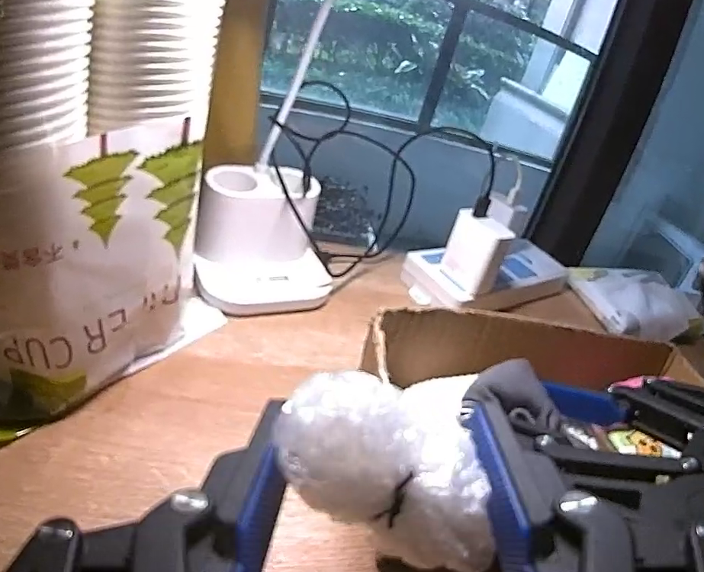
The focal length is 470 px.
- depth reading for the point at column 610, row 338: 0.292 m.
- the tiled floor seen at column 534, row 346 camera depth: No tiled floor visible.
- the cardboard box seen at column 460, row 332 depth from viewpoint: 0.272 m.
